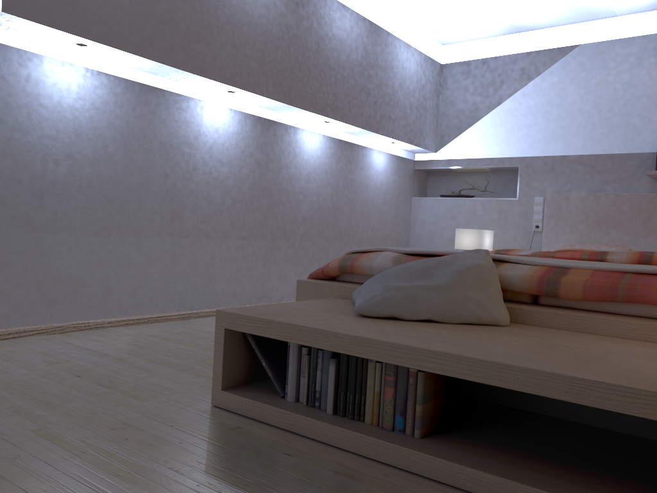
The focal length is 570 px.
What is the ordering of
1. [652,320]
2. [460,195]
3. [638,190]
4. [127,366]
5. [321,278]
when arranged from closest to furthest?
[652,320] → [127,366] → [321,278] → [638,190] → [460,195]

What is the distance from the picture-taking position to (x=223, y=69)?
3.22 m

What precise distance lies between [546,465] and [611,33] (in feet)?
13.8

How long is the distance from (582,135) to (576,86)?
41 cm

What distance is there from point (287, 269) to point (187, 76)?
1564 millimetres

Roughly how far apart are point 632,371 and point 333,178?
3413 mm

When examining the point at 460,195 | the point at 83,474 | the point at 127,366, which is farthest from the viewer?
the point at 460,195

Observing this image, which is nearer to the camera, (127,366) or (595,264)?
(595,264)

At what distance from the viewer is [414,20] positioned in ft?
15.7

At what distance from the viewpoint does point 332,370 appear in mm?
1593

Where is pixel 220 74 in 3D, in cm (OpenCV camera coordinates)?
(-61, -97, 321)

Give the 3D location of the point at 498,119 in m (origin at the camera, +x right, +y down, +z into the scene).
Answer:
(1.50, -1.12, 5.02)

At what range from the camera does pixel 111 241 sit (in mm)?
2975

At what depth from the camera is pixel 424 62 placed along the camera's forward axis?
508cm

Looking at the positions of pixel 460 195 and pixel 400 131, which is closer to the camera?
pixel 400 131

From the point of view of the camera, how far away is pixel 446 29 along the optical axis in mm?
4943

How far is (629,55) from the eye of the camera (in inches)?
173

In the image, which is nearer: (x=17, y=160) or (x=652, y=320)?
(x=652, y=320)

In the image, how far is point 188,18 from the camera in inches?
119

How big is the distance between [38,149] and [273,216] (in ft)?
5.39

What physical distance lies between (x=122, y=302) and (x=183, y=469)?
75.0 inches

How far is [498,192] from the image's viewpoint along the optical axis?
5.31 metres

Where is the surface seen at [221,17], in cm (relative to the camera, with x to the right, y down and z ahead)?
(-60, -128, 318)
